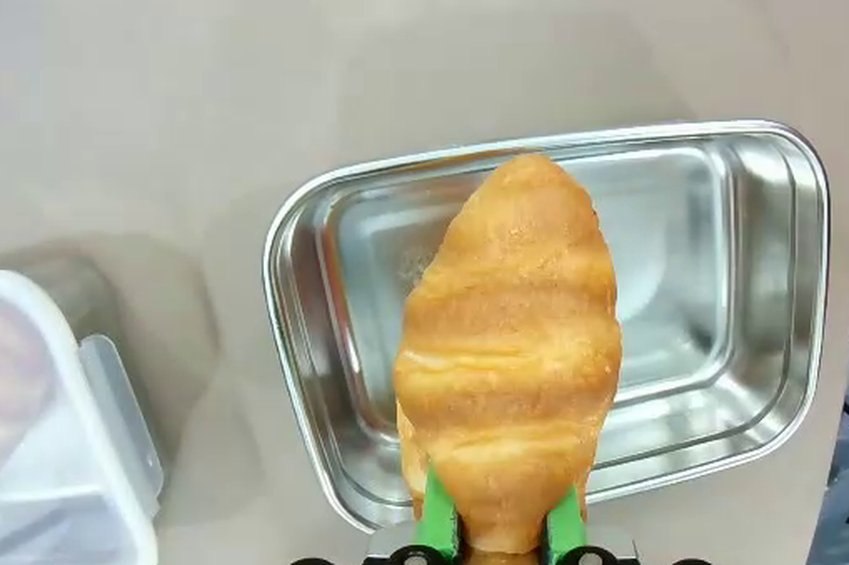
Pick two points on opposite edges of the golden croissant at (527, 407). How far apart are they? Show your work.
Physical span ~ 4.6 cm
Opposite edges: (396, 386), (605, 420)
Span in the image = sqrt((605 - 396)**2 + (420 - 386)**2) = 212 px
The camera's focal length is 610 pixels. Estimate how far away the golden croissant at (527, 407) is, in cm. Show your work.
Distance = focal length * physical span / span in the image = 610 * 4.6 / 212 = 13.2 cm
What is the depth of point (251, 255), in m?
0.21
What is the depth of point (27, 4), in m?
0.16
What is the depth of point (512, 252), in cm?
12.2
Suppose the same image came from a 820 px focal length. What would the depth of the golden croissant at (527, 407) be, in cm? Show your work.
Distance = focal length * physical span / span in the image = 820 * 4.6 / 212 = 17.8 cm
